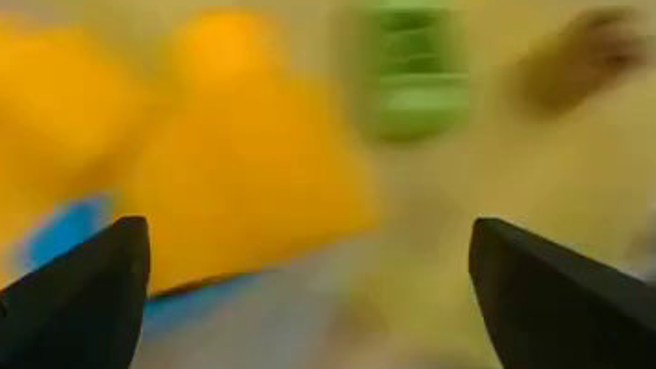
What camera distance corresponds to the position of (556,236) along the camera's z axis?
0.260 meters

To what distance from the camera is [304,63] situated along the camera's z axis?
0.811ft

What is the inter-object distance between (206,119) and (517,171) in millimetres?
174

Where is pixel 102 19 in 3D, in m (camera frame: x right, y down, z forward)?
(-0.089, -0.065, 0.225)

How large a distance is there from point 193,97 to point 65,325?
6.7 cm

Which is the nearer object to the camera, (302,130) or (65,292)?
(65,292)

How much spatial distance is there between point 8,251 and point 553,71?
0.217 meters

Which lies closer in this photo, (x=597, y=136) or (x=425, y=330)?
(x=425, y=330)

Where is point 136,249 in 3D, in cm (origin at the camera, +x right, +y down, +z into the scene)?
(-3.0, 1.0, 9.1)

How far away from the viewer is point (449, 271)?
0.240 meters

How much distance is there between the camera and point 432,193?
24.8cm

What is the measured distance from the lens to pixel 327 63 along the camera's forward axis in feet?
0.822

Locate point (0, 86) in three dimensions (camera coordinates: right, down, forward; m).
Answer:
(-0.090, -0.027, 0.155)

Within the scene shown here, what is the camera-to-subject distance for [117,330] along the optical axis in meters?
0.086

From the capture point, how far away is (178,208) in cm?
13.1

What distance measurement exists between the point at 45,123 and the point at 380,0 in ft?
0.478

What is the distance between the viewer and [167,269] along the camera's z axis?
0.134 metres

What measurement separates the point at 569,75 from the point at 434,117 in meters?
0.061

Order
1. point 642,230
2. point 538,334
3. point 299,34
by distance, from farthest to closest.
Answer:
1. point 642,230
2. point 299,34
3. point 538,334

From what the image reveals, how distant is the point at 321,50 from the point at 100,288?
18.9 cm

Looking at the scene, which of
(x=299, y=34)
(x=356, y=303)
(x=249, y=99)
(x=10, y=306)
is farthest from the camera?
(x=299, y=34)

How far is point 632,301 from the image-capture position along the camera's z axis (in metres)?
0.077
